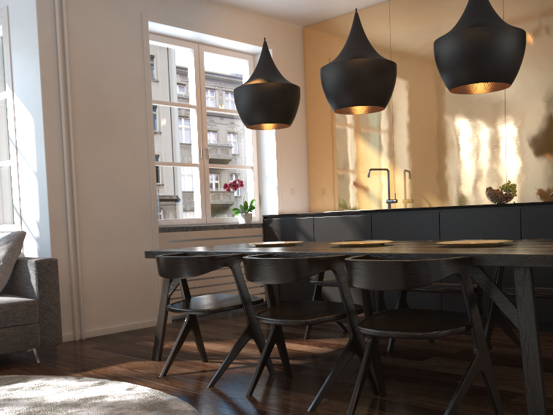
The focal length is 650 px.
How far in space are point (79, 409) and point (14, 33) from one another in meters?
3.24

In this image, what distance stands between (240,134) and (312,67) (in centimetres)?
5631

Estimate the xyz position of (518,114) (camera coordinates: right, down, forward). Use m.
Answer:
(1.92, -0.73, 5.18)

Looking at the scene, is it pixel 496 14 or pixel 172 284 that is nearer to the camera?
pixel 496 14

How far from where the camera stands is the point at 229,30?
238 inches

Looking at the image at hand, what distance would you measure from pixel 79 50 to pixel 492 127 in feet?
10.8

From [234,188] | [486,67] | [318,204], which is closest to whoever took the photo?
[486,67]

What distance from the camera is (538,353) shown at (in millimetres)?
2319

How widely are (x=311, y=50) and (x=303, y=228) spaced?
1965 millimetres

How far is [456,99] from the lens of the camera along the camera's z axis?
18.2ft

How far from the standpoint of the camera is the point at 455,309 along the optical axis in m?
4.78

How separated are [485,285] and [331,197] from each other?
4043mm

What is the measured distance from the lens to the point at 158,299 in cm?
531

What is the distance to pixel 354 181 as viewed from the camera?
20.7ft

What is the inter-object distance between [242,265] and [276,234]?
43cm

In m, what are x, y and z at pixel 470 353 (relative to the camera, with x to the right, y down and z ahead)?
(1.16, 0.87, 3.78)

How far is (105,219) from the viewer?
16.5ft

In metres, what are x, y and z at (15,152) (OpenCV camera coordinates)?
(-2.00, -0.42, 5.01)

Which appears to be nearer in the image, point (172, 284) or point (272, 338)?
point (272, 338)

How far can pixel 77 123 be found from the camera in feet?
16.1

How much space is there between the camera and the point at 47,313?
13.2ft

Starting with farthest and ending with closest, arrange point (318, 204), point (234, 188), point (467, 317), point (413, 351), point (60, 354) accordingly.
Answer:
point (318, 204)
point (234, 188)
point (60, 354)
point (413, 351)
point (467, 317)

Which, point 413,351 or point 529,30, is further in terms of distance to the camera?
point 529,30
